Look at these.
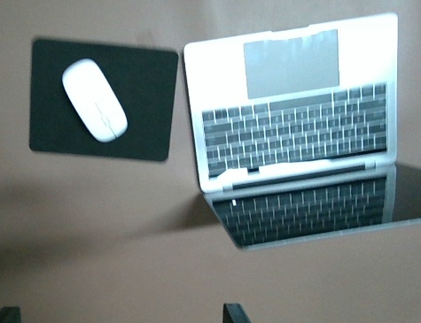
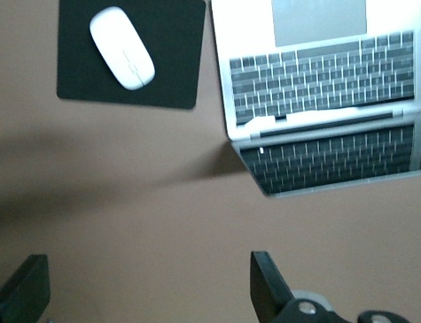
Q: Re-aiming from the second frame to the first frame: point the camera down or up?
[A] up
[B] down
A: A
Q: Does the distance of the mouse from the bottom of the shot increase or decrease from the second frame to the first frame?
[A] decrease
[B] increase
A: A
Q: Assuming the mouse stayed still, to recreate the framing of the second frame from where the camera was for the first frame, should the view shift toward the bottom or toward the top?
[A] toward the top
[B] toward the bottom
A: B
